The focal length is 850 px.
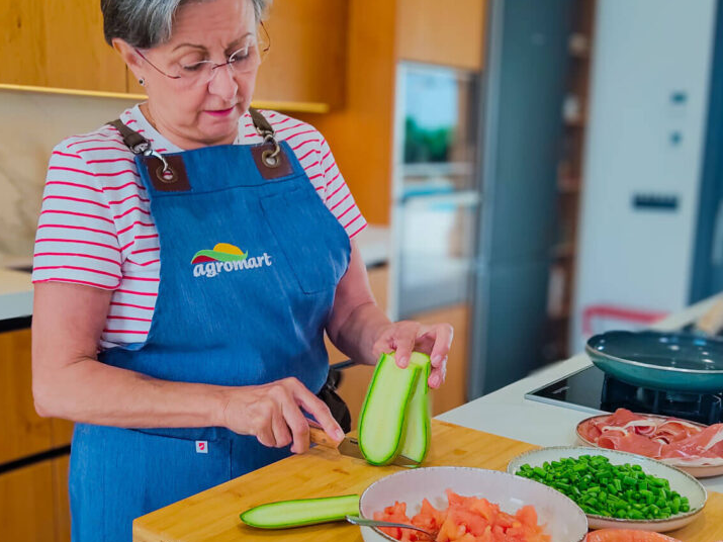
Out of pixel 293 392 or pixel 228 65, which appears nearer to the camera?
pixel 293 392

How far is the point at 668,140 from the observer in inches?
169

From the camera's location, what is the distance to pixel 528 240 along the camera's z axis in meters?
4.17

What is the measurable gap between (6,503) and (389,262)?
1.61 m

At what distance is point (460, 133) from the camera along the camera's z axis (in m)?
3.72

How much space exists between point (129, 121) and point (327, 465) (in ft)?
1.95

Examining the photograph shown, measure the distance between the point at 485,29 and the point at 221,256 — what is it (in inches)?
109

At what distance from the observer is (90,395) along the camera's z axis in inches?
42.6

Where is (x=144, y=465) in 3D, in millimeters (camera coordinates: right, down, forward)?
(-309, 277, 1188)

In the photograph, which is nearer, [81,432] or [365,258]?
[81,432]

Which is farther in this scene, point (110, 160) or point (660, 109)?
point (660, 109)

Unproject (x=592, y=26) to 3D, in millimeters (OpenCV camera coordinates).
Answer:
(1159, -1232, 4436)

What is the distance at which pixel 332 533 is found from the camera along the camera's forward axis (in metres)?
0.88

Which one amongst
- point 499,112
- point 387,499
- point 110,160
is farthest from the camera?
point 499,112

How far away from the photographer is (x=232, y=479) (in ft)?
3.70

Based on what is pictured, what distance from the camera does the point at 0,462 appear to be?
1961 millimetres

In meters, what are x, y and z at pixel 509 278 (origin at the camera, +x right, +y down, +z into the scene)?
(0.69, 0.04, 4.04)

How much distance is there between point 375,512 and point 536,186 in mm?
3461

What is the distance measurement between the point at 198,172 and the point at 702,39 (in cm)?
355

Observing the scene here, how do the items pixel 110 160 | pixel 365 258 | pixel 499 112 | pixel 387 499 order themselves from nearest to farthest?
pixel 387 499 < pixel 110 160 < pixel 365 258 < pixel 499 112

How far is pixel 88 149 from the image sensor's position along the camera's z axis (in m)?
1.16

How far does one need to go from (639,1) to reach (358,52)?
5.71ft

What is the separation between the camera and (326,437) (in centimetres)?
109
